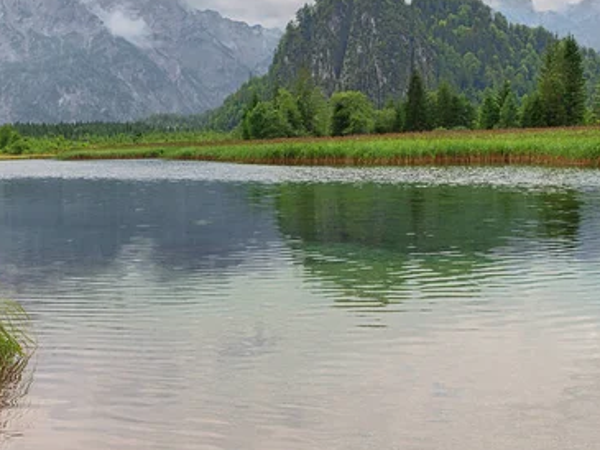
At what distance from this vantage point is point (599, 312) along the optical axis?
53.6 feet

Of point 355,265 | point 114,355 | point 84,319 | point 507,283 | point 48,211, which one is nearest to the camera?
point 114,355

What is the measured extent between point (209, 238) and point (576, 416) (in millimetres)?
21637

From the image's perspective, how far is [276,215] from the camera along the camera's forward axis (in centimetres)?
3879

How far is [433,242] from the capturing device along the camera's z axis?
2773 centimetres

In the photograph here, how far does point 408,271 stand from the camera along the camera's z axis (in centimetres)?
2180

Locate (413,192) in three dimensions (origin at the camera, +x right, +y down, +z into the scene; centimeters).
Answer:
(751, -213, 5041)

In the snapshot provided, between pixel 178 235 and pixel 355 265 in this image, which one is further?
pixel 178 235

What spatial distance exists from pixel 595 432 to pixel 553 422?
552 mm

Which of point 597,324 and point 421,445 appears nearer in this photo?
point 421,445

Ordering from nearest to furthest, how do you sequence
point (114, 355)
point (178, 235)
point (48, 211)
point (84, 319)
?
point (114, 355) < point (84, 319) < point (178, 235) < point (48, 211)

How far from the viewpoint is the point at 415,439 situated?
9563 mm

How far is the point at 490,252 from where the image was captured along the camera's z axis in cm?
2511

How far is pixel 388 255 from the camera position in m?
24.9

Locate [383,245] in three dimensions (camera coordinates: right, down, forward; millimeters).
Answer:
(2999, 734, 27259)

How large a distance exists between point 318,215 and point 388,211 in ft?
12.7

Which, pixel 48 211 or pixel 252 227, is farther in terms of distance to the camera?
pixel 48 211

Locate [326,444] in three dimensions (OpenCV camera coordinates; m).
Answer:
(0.32, 2.71, 9.40)

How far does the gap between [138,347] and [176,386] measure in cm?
260

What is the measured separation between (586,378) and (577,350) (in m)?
1.65

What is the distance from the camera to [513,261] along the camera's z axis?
75.6 ft

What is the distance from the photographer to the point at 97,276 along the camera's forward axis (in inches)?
866

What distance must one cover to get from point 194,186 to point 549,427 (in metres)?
56.7
